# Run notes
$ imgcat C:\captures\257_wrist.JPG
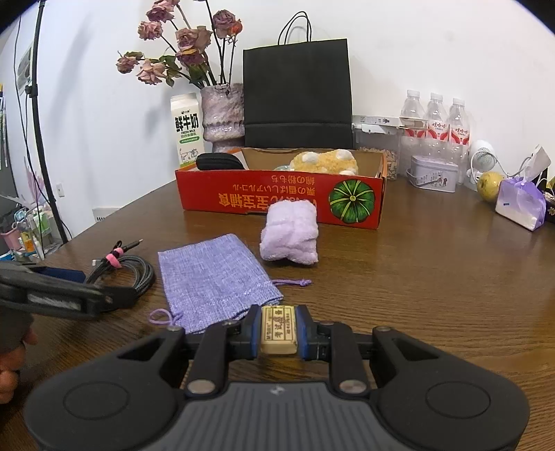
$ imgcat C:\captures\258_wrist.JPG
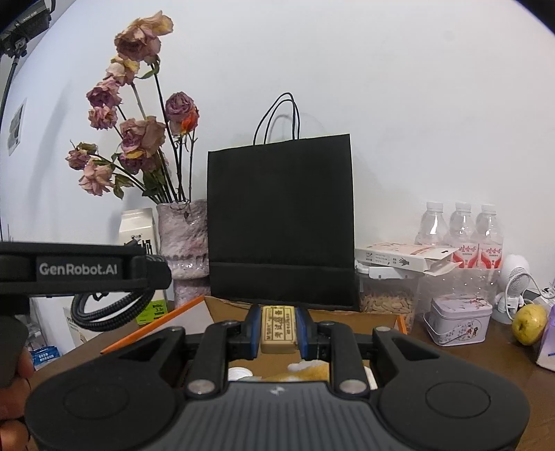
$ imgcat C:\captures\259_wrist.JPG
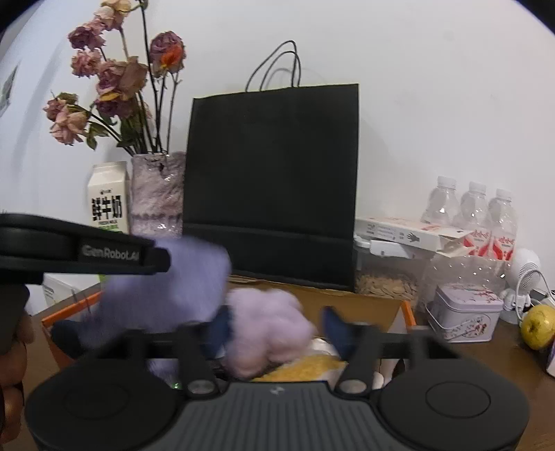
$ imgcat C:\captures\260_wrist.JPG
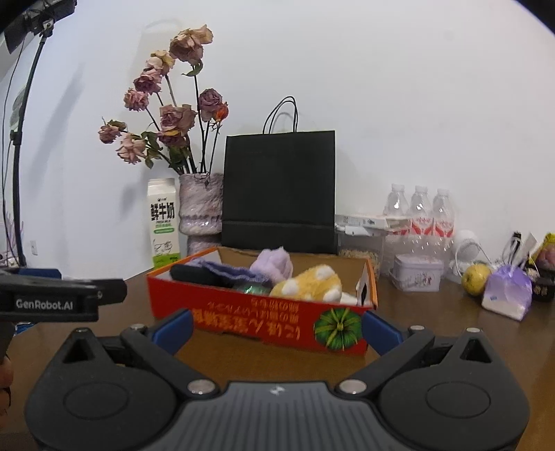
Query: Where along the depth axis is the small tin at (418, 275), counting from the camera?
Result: It's about 0.479 m away.
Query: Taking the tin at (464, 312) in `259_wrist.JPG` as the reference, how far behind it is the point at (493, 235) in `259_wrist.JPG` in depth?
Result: Just about 0.045 m.
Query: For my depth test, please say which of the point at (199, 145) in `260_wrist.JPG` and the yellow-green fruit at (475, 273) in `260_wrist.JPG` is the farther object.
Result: The point at (199, 145) in `260_wrist.JPG`, I'd say.
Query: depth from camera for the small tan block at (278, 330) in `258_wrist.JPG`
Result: It's roughly 0.111 m from the lens.
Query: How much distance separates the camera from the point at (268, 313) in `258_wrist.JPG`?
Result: Approximately 0.121 m.
